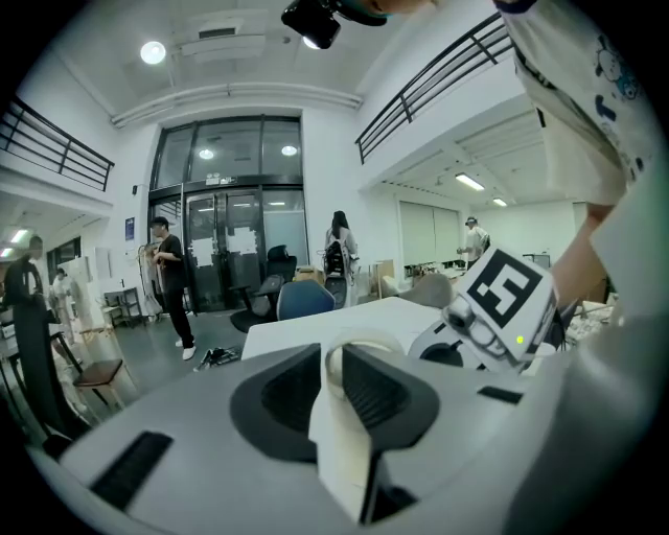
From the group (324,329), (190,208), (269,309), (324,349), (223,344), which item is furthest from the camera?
(190,208)

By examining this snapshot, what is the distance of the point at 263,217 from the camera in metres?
3.077

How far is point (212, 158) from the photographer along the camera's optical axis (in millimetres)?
2557

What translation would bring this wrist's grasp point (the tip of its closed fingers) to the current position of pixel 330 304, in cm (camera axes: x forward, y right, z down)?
(106.4, -2.0, 23.9)

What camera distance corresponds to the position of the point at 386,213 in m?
3.712

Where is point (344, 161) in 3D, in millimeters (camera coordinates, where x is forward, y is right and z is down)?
(3263, 280, -2455)

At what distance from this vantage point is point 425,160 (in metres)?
2.380

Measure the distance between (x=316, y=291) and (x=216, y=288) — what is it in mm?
2780

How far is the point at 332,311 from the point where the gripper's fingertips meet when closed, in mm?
587

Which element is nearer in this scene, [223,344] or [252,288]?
[223,344]

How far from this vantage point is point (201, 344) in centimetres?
164.1

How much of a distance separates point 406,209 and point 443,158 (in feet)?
5.939

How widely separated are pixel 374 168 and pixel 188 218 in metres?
3.910

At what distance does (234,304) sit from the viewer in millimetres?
2939

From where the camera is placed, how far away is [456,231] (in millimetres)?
4722

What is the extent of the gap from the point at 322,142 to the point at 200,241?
3441 millimetres

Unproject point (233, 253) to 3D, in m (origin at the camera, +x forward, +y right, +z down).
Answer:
(2.880, -2.003, -0.263)

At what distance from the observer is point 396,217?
382.0 cm

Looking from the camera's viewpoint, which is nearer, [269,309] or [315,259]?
[269,309]

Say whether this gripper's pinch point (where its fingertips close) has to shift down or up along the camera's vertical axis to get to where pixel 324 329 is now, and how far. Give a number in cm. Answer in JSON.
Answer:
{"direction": "down", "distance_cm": 16.9}

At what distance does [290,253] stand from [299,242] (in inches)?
11.98

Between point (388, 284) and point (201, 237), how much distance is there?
4029mm

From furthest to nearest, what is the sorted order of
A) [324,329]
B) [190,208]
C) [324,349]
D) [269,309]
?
[190,208] → [269,309] → [324,329] → [324,349]

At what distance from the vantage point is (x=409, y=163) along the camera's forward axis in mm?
2215

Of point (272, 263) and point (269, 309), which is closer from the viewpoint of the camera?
point (269, 309)

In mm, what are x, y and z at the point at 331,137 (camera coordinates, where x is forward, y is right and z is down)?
(3121, -12, -3077)

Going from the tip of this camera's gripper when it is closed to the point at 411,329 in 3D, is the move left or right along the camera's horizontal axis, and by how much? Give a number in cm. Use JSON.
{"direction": "right", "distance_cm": 25.3}
